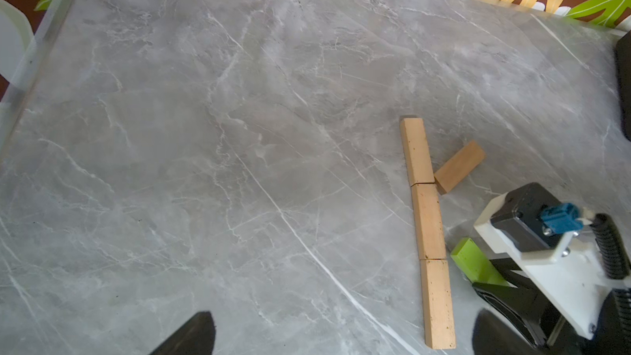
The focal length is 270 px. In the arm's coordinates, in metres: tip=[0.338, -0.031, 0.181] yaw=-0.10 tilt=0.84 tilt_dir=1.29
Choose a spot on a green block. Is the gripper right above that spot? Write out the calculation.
Green block: pixel (473, 262)
Going straight down, the gripper lands at: (306, 299)
Gap right in the image ~ 0.169 m
Gap up in the image ~ 0.032 m
Image right, in the arm's axes = (cos(yaw), sin(yaw)) = (cos(-0.10), sin(-0.10)) = (0.995, -0.100)
Image up, in the arm's axes = (-sin(yaw), cos(yaw)) = (0.100, 0.995)
Move = gap right * image right + gap up * image up = 0.169 * (0.995, -0.100) + 0.032 * (0.100, 0.995) = (0.171, 0.015) m
Target = tip + move = (0.338, -0.031) + (0.171, 0.015) = (0.509, -0.016) m
Length of the move = sqrt(0.171**2 + 0.015**2) = 0.172 m
Lined up (within 0.02 m)? 0.172 >= 0.02, so no
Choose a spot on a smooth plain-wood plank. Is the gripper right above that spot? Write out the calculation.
Smooth plain-wood plank: pixel (412, 125)
Going straight down, the gripper lands at: (306, 299)
Gap right in the image ~ 0.116 m
Gap up in the image ~ 0.176 m
Image right, in the arm's axes = (cos(yaw), sin(yaw)) = (cos(-0.10), sin(-0.10)) = (0.995, -0.100)
Image up, in the arm's axes = (-sin(yaw), cos(yaw)) = (0.100, 0.995)
Move = gap right * image right + gap up * image up = 0.116 * (0.995, -0.100) + 0.176 * (0.100, 0.995) = (0.133, 0.164) m
Target = tip + move = (0.338, -0.031) + (0.133, 0.164) = (0.471, 0.133) m
Length of the move = sqrt(0.133**2 + 0.164**2) = 0.211 m
Lined up (within 0.02 m)? 0.211 >= 0.02, so no
